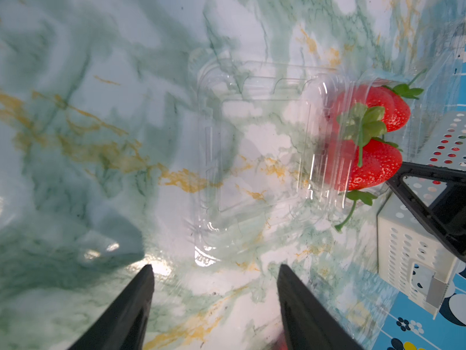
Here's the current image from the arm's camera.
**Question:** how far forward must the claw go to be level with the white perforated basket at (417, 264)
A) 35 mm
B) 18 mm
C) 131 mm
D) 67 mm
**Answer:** C

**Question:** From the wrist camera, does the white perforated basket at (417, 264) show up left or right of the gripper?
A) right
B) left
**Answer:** A

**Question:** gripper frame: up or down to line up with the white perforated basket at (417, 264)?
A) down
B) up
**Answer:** A

